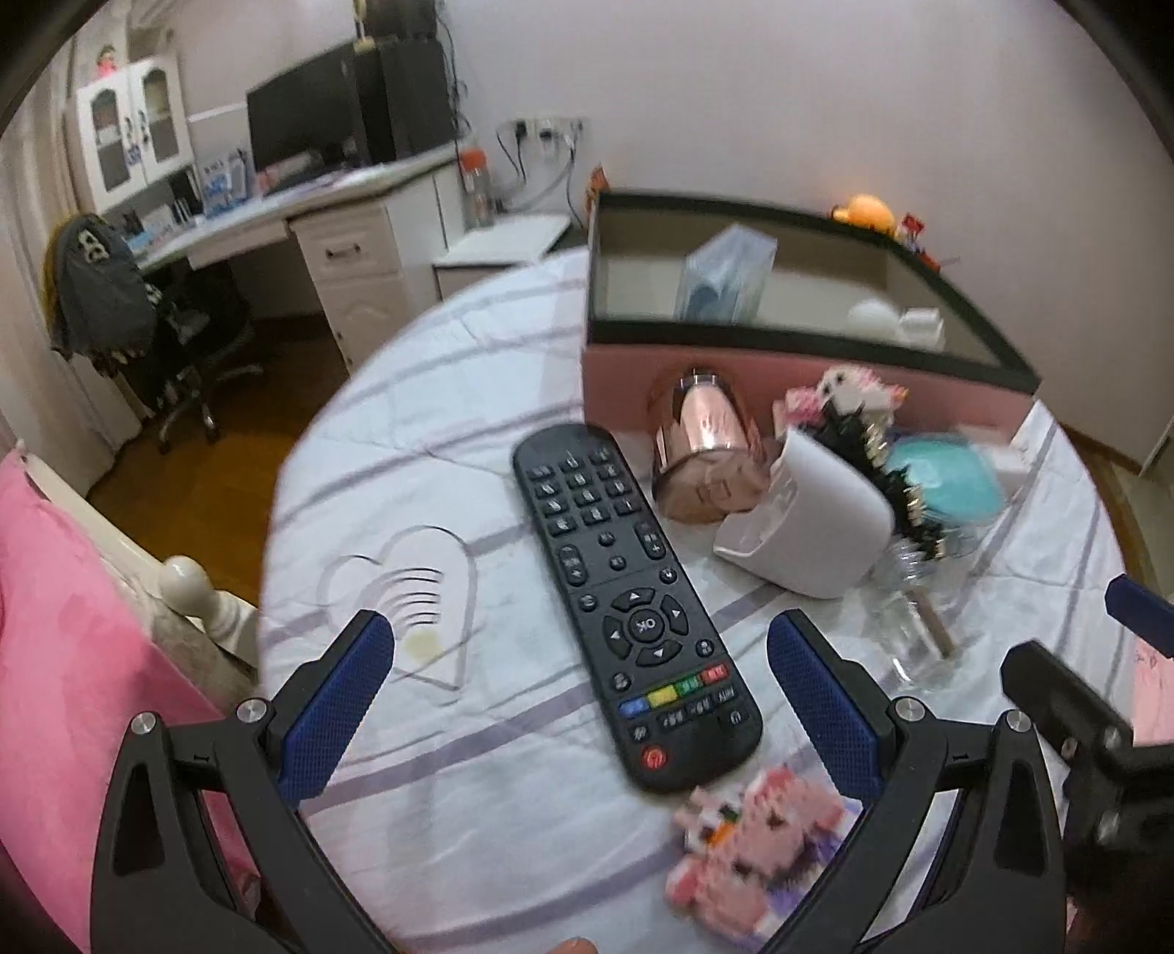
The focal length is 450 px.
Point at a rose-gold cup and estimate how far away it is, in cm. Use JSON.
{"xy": [711, 472], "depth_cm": 15.8}
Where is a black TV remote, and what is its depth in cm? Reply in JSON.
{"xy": [682, 713], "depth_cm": 12.0}
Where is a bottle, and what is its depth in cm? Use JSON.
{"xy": [475, 166], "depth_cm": 106.9}
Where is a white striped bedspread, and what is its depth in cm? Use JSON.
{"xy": [483, 820], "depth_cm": 10.6}
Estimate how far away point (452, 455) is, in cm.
20.3
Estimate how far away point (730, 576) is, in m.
0.159
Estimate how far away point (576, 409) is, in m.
0.223
